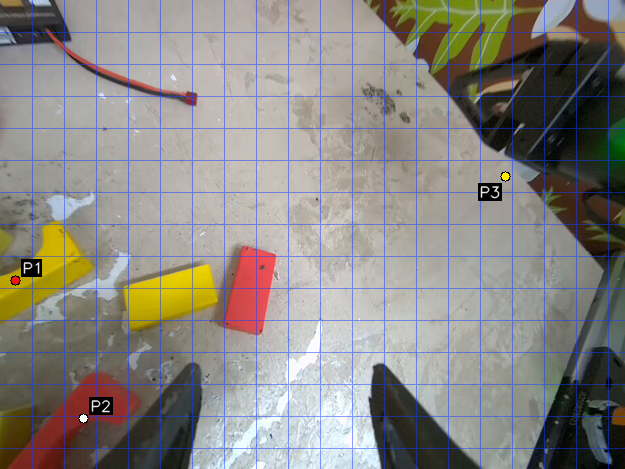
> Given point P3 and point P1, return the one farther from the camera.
point P3
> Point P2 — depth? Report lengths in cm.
12.4 centimeters
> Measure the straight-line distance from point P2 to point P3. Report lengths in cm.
54.0 centimeters
